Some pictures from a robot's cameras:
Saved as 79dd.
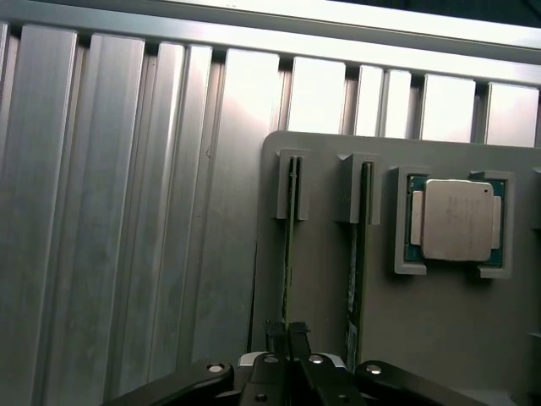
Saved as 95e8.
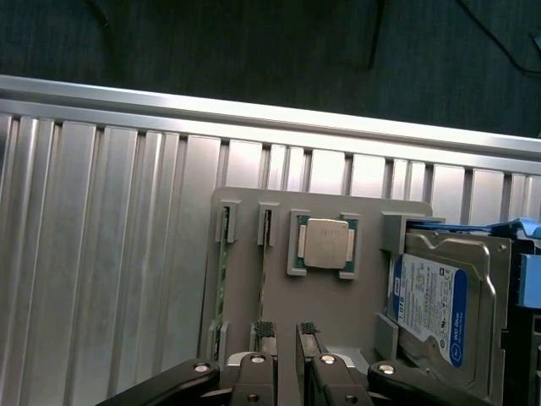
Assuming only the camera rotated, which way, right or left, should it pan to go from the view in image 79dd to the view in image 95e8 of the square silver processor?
right
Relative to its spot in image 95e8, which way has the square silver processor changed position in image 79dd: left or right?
right
